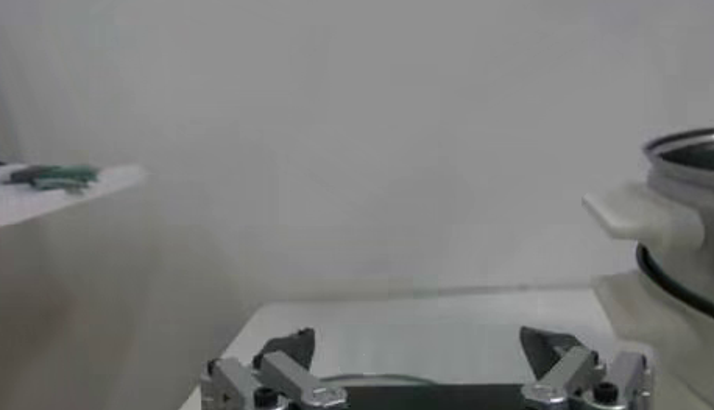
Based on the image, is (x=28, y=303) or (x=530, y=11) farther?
(x=28, y=303)

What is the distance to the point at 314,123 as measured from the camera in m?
0.652

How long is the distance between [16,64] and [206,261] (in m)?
0.350

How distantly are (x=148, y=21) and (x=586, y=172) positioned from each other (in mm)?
573

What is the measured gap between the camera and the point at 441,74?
2.011ft

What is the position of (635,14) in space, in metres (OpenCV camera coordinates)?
(0.317, -0.216, 0.562)

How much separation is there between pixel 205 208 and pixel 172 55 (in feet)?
0.648

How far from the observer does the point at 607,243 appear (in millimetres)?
630

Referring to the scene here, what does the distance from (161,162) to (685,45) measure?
66.0 cm

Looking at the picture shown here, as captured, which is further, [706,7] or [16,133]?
[16,133]

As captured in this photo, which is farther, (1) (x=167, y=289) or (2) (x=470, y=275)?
(1) (x=167, y=289)

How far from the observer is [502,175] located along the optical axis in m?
0.630

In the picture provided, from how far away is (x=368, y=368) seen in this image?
0.516 m

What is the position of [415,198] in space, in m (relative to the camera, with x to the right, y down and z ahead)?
(0.076, -0.008, 0.654)

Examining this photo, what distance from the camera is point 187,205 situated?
704 mm

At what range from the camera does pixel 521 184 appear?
62.9cm

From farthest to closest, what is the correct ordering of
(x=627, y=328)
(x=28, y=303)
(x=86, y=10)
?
(x=28, y=303), (x=86, y=10), (x=627, y=328)

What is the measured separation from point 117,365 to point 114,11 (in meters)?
0.497

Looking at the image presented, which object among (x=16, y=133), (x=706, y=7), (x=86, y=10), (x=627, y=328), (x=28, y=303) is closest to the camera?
(x=627, y=328)

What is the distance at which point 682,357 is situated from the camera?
0.265 m

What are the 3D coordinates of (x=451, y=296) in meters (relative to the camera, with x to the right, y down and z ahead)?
(0.124, 0.120, 0.660)

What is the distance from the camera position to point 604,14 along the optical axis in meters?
0.568

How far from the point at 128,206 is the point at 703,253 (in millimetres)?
677
